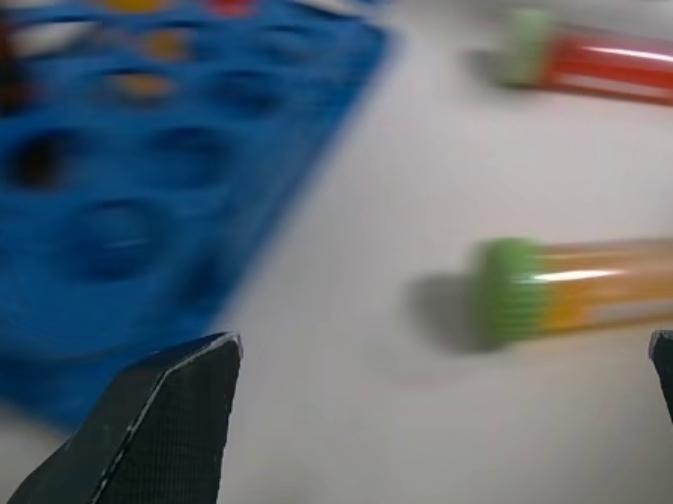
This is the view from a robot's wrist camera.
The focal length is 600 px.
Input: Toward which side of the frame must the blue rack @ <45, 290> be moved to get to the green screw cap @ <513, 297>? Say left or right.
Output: right
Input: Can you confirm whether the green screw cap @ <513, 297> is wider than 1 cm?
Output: yes
